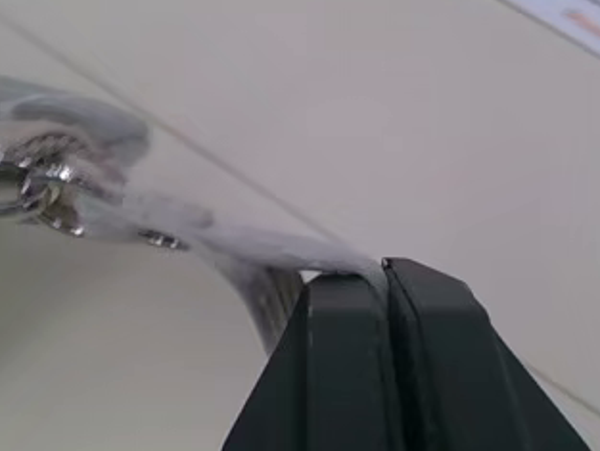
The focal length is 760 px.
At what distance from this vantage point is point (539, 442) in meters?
0.065

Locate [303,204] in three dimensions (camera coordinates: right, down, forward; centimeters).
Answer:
(0.1, -0.8, 28.7)

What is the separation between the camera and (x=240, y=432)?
0.217 feet

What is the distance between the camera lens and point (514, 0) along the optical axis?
0.439 meters

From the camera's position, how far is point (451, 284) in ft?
0.275

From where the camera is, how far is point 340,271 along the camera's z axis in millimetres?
88

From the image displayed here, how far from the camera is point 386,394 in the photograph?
68 mm

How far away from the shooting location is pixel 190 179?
0.895 feet

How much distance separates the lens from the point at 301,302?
80 mm

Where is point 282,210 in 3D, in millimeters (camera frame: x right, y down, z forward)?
(-6, -6, 280)

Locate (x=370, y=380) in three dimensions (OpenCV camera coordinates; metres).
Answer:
(0.006, 0.014, 0.067)

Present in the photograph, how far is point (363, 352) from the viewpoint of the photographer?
7.0 centimetres

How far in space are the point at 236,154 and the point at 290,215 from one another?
33 millimetres
